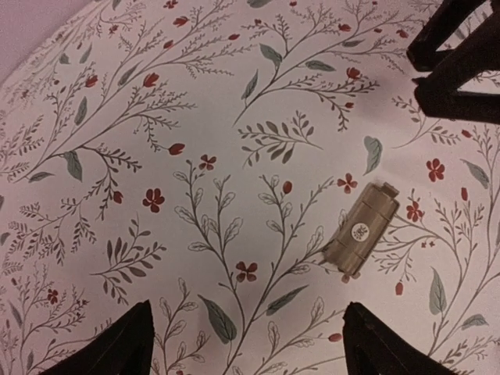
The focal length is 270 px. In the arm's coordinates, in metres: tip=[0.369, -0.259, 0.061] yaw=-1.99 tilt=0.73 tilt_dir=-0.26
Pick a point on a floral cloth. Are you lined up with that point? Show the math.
Floral cloth: pixel (191, 144)
Spot straight below the gripper: (262, 297)
Error right in the image: about -0.048 m
Error up in the image: about 0.101 m
Image right, in the arm's axes = (cos(yaw), sin(yaw)) = (cos(-1.99), sin(-1.99)) = (-0.407, -0.913)
Image up, in the arm's axes = (-sin(yaw), cos(yaw)) = (0.913, -0.407)
Move = error right * image right + error up * image up = -0.048 * (-0.407, -0.913) + 0.101 * (0.913, -0.407) = (0.112, 0.003) m
Goal = tip + move = (0.369, -0.259) + (0.112, 0.003) = (0.481, -0.256) m
Length of the move = sqrt(0.112^2 + 0.003^2) = 0.112 m
Lined up (within 0.02 m)? 0.112 >= 0.02, so no
